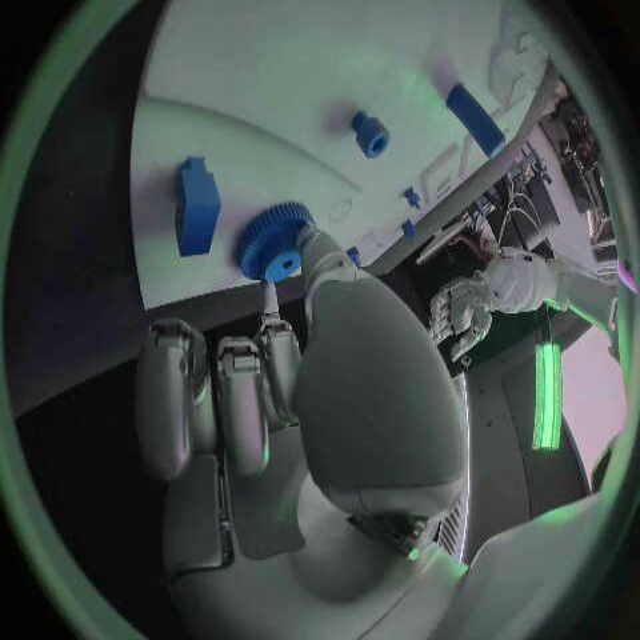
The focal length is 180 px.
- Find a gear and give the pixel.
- (274, 242)
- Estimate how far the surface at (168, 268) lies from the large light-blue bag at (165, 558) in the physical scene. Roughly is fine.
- large light-blue bag not found
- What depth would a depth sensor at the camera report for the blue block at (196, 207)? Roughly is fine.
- approx. 44 millimeters
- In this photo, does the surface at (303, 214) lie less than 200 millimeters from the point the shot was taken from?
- yes
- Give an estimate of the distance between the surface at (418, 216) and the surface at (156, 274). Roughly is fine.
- approx. 378 millimeters
